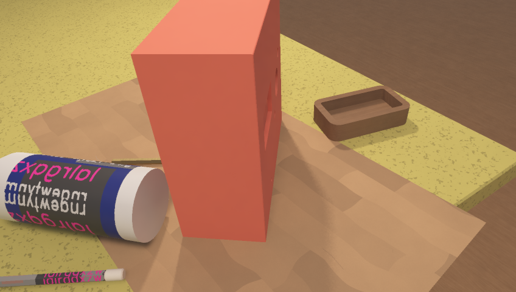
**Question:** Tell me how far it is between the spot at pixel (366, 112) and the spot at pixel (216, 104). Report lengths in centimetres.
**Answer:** 26 cm

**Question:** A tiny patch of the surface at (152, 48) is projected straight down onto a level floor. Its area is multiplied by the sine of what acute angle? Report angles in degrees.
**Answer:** 90 deg

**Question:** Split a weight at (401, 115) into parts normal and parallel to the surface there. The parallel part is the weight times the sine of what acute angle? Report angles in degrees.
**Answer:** 90 deg

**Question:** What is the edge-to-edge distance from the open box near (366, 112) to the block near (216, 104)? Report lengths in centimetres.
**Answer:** 4 cm

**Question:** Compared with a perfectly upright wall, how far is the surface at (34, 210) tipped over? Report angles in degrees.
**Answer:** 16 deg

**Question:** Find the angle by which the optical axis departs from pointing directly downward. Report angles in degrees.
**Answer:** 52 deg

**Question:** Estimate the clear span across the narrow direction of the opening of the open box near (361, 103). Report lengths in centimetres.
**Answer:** 4 cm

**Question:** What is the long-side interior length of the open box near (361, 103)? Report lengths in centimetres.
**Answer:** 9 cm

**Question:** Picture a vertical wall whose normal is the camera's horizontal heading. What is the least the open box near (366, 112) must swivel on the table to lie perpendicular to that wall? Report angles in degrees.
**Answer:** 74 deg

